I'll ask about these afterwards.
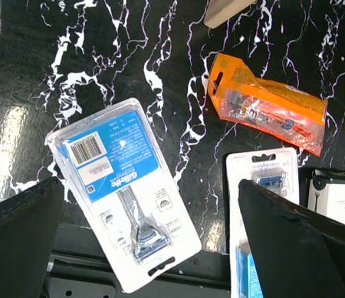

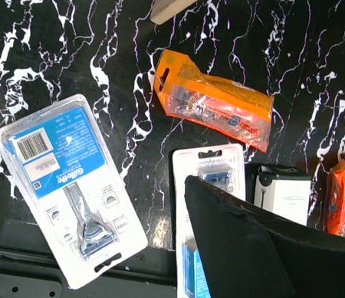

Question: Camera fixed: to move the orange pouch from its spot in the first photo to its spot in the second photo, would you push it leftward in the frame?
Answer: yes

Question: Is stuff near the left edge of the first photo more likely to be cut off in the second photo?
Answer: yes

